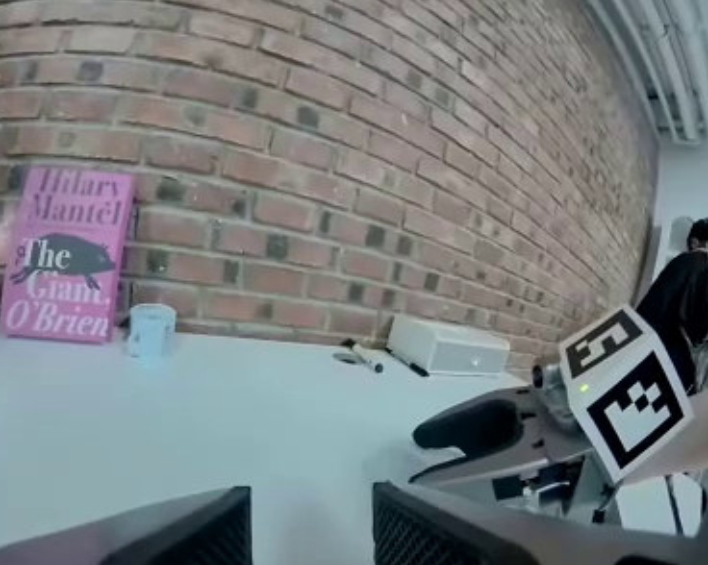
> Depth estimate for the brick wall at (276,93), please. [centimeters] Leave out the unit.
45.4
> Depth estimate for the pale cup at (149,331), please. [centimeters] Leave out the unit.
31.8
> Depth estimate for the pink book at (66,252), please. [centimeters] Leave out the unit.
27.9
